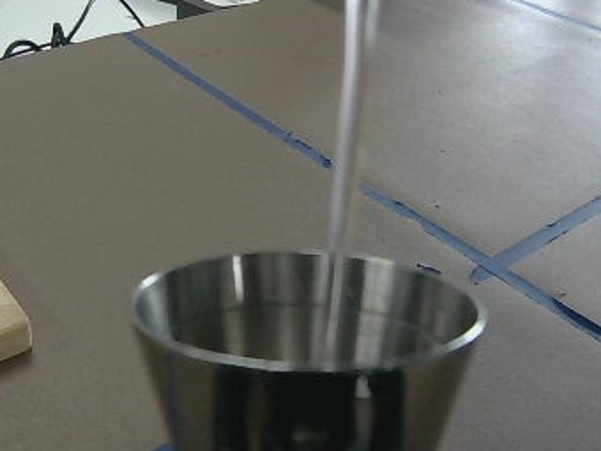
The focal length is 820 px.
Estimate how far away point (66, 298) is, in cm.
42.1
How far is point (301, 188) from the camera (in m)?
0.53
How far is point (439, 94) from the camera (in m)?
0.66
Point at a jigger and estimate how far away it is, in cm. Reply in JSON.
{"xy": [306, 427], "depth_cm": 11.5}
